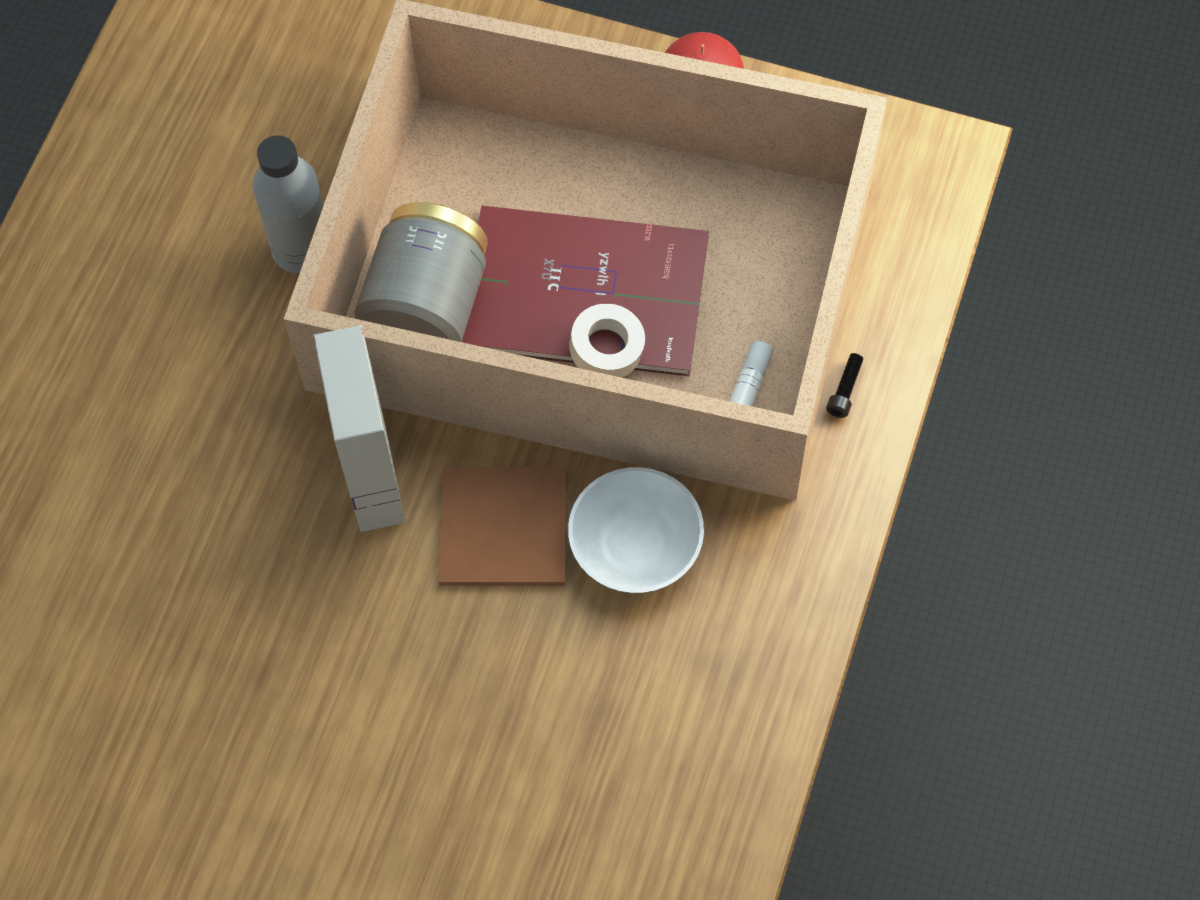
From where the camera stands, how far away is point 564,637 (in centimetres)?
169.0

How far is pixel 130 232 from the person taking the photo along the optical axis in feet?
6.048

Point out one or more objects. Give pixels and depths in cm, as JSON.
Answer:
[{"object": "tile", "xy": [503, 526], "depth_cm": 172.0}, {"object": "bottle", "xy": [286, 201], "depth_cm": 172.8}]

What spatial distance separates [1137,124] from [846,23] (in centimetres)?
37.3

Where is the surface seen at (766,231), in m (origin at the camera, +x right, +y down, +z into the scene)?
(0.137, -0.179, 1.832)

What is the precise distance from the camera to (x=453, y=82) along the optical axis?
1.859 m

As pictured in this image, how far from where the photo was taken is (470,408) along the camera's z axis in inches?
68.19

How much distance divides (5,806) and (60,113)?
0.603 meters

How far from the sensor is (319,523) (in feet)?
5.681

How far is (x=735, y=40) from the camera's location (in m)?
2.738

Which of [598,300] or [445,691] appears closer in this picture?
[445,691]

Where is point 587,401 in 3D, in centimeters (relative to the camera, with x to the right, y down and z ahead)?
(-0.9, -3.6, 166.8)

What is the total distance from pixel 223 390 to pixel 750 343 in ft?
1.387

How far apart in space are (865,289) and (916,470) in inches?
28.03

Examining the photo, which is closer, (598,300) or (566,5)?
(598,300)

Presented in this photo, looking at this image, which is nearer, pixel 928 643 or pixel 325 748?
pixel 325 748

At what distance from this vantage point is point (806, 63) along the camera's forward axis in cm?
272.3

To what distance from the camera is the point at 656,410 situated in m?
1.652
